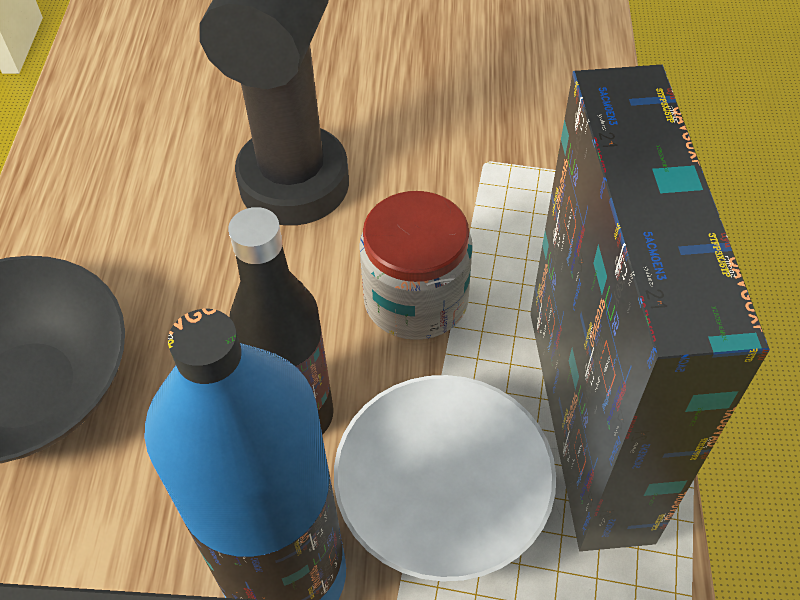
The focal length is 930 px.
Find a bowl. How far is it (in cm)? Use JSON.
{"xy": [444, 478], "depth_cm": 69.8}
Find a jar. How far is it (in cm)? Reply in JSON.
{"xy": [416, 264], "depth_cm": 70.0}
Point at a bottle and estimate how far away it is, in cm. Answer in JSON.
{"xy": [246, 464], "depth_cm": 44.1}
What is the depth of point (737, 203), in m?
1.953
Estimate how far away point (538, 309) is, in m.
0.748
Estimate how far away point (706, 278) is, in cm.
47.7
